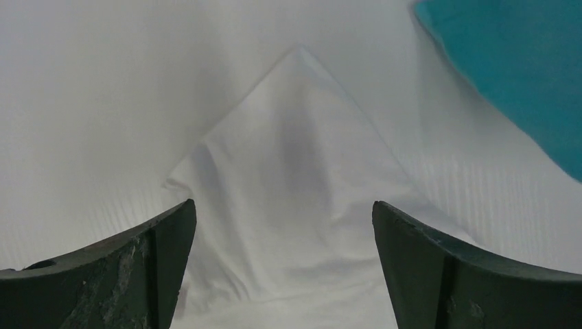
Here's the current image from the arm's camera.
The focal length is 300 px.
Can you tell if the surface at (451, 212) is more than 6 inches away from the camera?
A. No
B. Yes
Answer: B.
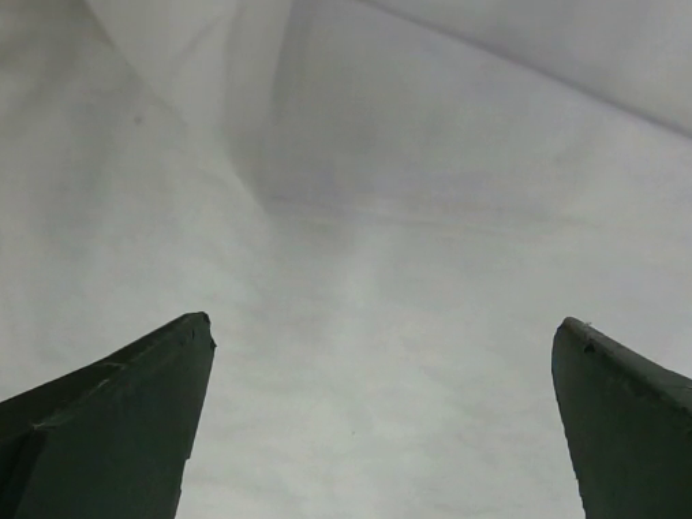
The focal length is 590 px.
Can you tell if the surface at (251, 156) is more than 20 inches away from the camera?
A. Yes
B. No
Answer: B.
